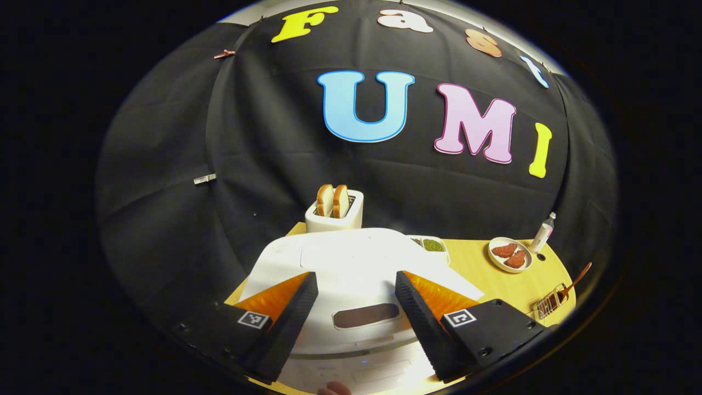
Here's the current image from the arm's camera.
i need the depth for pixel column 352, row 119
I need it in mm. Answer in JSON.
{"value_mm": 521}

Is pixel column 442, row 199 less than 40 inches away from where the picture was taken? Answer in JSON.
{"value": true}

